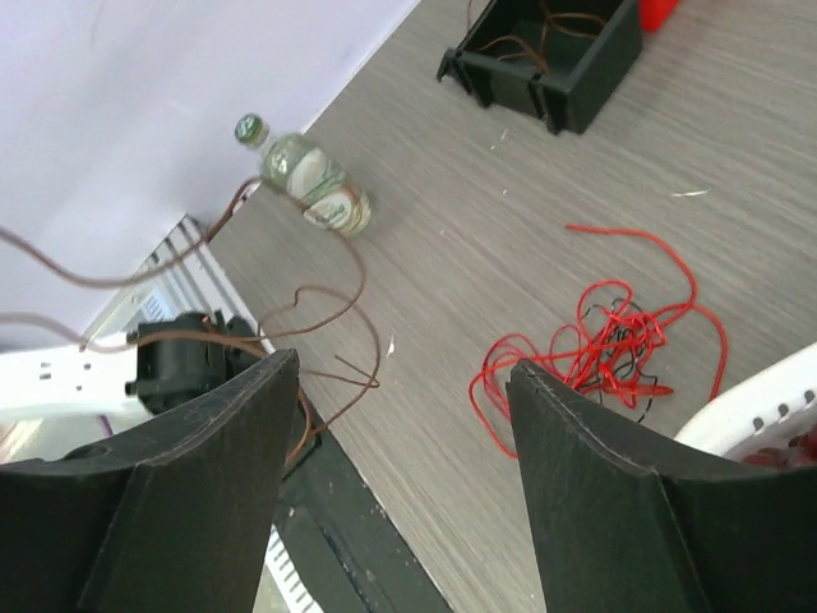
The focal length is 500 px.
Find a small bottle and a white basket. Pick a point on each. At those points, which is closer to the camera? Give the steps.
Small bottle: at (296, 165), depth: about 45.7 cm
White basket: at (764, 411), depth: about 21.8 cm
Comparison: 21.8 < 45.7
Closer: white basket
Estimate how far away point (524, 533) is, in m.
0.38
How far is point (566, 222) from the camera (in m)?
0.45
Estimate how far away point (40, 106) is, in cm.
52.6
